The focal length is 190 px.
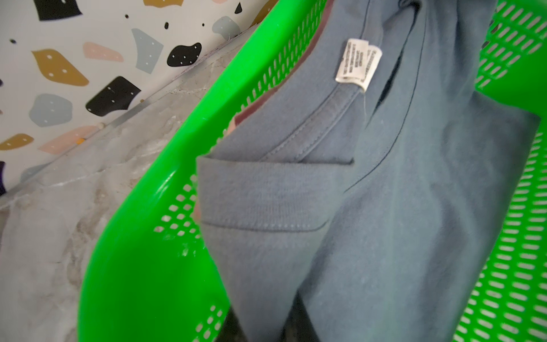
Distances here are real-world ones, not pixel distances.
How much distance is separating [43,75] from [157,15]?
0.12 meters

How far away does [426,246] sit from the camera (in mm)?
144

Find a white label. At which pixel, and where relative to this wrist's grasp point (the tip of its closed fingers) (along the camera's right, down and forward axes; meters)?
[358,63], offset (0.048, -0.107, 0.009)

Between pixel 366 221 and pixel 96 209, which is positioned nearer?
pixel 366 221

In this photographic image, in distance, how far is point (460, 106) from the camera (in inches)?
6.59

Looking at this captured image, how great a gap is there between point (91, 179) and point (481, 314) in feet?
1.20

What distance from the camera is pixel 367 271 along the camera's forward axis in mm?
113

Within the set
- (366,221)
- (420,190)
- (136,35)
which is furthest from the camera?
(136,35)

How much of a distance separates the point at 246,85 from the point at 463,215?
0.622 feet

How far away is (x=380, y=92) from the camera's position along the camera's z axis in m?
0.12

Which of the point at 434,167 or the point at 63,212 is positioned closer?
the point at 434,167

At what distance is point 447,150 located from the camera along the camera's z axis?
0.16 meters

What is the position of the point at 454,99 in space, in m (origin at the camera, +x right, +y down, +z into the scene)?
(0.159, -0.061, 0.165)

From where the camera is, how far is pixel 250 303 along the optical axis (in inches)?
2.56

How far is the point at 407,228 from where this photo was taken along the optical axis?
0.14m

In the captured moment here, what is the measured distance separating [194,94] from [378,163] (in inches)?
8.29

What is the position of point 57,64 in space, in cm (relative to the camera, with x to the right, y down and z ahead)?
(-19.3, -9.5, 17.3)

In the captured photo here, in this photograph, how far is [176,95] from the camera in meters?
0.23
